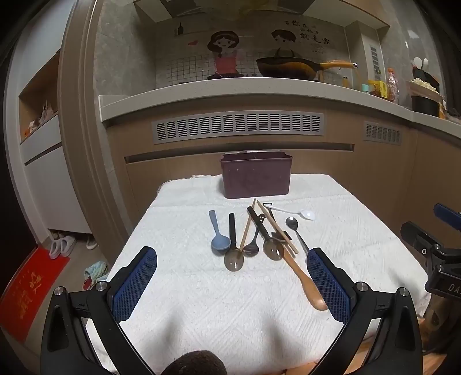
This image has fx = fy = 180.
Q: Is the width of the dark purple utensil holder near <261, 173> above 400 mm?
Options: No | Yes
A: No
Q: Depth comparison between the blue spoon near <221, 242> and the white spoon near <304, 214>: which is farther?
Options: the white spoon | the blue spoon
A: the white spoon
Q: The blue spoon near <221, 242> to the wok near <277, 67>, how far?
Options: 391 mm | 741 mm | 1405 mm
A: 741 mm
